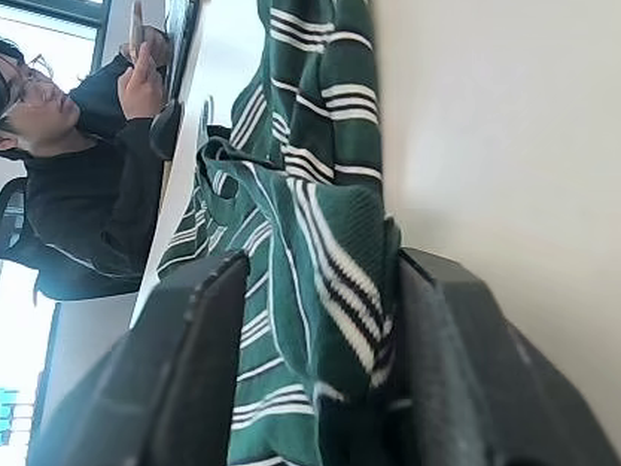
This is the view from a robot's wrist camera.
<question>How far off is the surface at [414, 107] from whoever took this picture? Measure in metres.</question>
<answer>0.121 metres</answer>
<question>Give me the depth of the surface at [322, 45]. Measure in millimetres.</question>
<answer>166 millimetres</answer>
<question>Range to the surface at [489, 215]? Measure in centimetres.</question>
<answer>9.2 centimetres</answer>
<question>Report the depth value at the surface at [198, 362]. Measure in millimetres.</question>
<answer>64 millimetres</answer>
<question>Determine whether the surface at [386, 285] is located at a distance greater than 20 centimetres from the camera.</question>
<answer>Nope</answer>
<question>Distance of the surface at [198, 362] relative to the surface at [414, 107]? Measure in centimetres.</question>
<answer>8.8 centimetres</answer>
